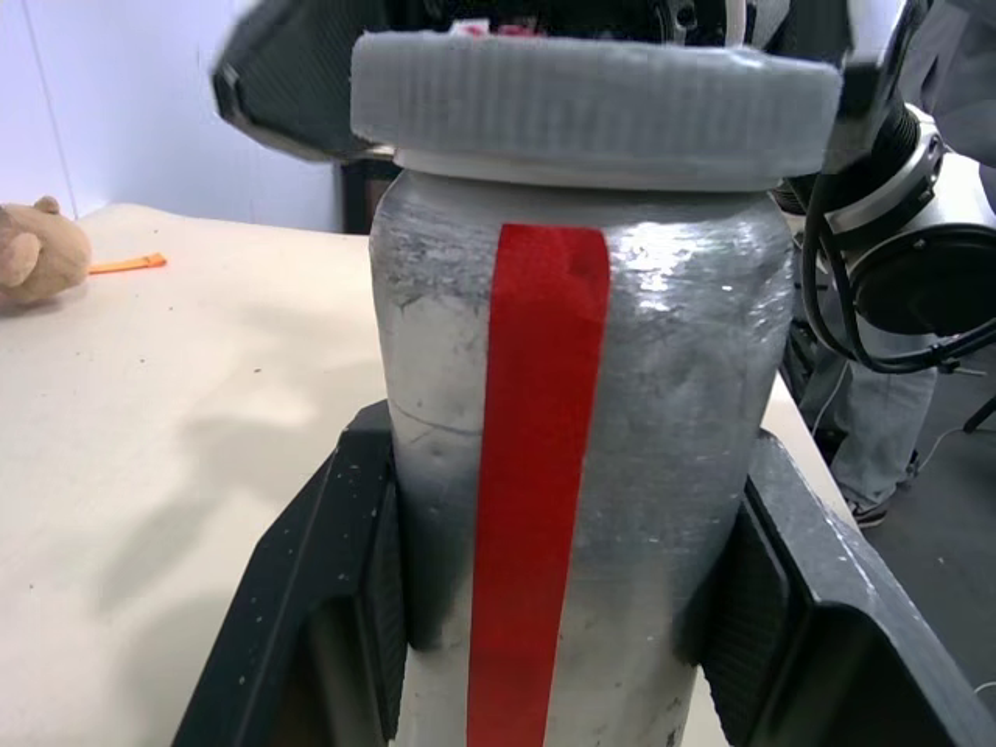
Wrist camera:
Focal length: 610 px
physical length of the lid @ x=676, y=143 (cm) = 4.6
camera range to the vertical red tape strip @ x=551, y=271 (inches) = 2.2
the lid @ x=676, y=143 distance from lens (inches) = 2.1
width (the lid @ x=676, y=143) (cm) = 1.2
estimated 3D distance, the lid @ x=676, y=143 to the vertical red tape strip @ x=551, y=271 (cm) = 1.6
